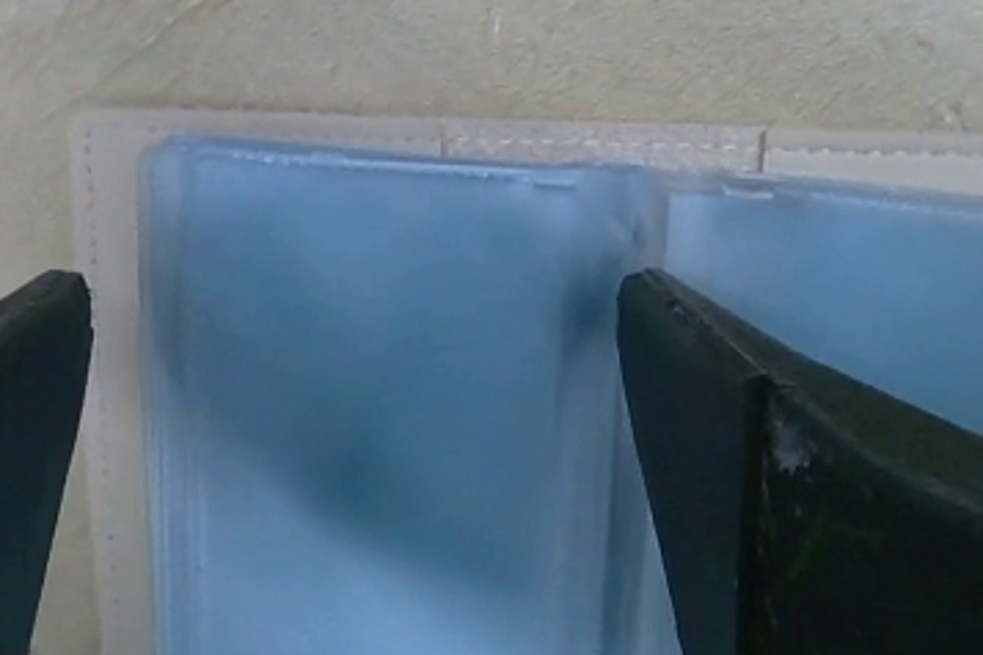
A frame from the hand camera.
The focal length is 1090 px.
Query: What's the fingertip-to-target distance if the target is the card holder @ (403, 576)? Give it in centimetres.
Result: 5.1 cm from the fingertips.
